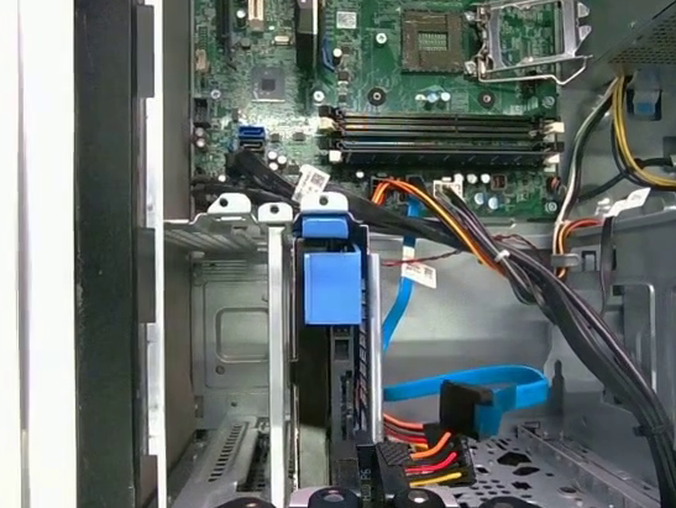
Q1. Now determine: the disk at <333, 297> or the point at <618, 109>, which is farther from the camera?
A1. the point at <618, 109>

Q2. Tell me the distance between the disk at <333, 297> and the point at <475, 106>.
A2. about 21.7 cm

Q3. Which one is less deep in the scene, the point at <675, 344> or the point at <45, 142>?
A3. the point at <675, 344>

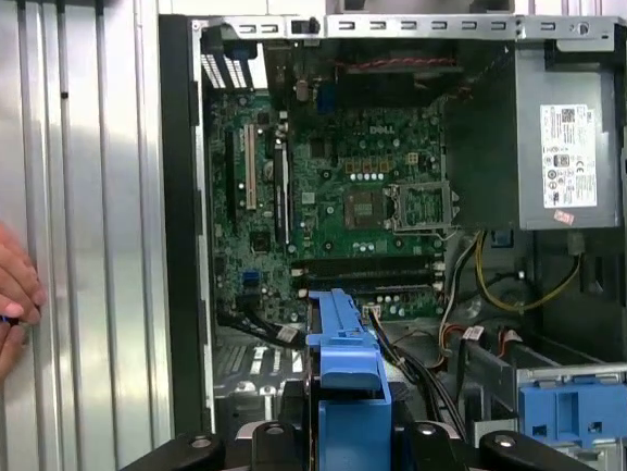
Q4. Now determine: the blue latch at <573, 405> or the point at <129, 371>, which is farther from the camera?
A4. the point at <129, 371>

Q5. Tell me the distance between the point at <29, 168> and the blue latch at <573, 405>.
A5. about 55.4 cm

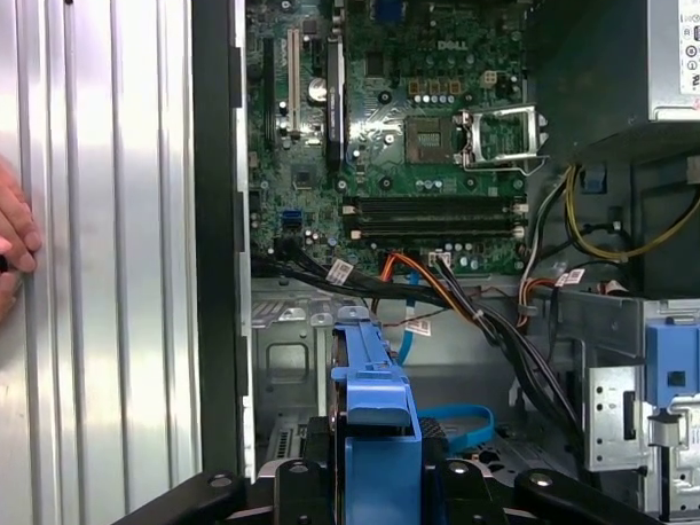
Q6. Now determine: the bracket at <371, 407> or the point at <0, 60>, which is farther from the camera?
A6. the point at <0, 60>

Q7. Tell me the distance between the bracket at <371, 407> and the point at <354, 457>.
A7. about 1.5 cm

